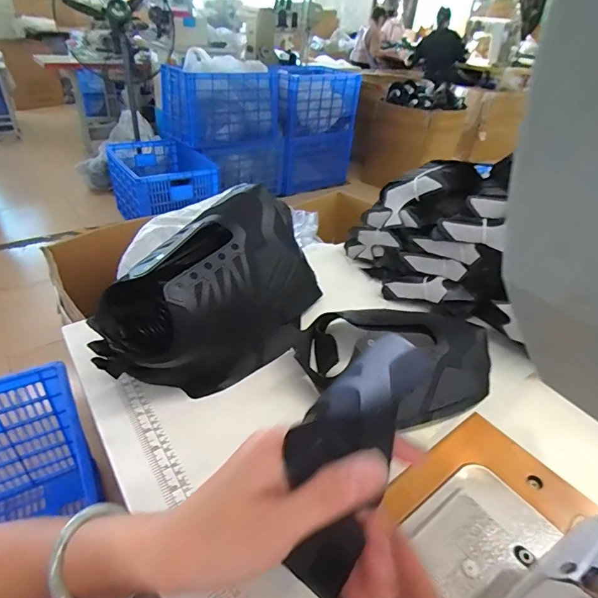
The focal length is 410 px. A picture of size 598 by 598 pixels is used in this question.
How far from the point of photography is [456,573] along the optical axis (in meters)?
0.326

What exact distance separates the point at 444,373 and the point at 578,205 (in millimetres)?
406

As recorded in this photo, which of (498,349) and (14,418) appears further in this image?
(14,418)

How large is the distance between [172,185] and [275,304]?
7.533ft

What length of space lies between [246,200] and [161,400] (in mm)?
266

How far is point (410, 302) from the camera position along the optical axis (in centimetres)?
66.1

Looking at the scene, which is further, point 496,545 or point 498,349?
point 498,349

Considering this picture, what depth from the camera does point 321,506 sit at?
17.9 cm

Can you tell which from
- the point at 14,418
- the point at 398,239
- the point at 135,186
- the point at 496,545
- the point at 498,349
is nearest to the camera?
the point at 496,545

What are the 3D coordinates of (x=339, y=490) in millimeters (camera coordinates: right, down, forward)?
(18, 84, 179)

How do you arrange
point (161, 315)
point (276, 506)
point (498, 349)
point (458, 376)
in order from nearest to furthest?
1. point (276, 506)
2. point (161, 315)
3. point (458, 376)
4. point (498, 349)

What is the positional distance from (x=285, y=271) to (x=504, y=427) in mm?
323

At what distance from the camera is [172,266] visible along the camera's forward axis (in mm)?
452

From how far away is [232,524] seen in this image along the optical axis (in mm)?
180

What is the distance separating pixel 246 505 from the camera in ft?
0.600

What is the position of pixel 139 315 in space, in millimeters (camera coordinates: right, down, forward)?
(-173, 18, 442)

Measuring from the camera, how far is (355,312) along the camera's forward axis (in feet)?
1.815

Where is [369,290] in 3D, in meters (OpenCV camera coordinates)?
(0.124, -0.016, 0.719)

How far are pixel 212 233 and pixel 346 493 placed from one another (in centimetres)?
37.8

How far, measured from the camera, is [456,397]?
47.8 centimetres

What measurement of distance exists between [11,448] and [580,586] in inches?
53.39

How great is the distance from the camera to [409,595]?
20.1cm
